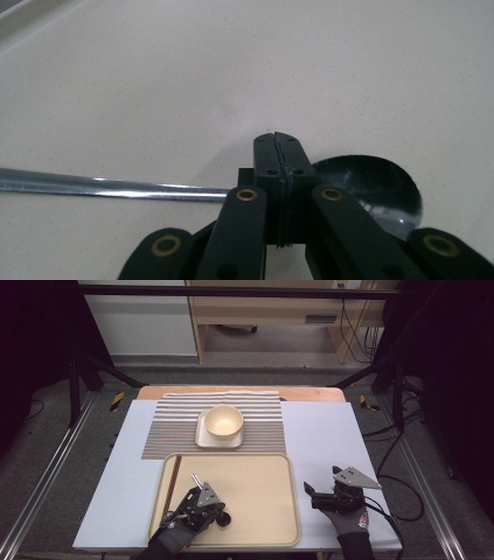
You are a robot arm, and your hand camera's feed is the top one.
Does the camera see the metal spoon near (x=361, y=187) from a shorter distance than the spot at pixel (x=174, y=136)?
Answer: yes
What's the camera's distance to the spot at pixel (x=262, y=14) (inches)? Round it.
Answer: approximately 6 in
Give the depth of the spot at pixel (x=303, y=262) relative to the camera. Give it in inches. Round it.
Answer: approximately 3 in
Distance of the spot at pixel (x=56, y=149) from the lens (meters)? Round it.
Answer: approximately 0.12 m
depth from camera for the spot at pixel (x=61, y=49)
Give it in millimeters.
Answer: approximately 146 mm
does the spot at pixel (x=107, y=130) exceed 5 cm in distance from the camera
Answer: yes
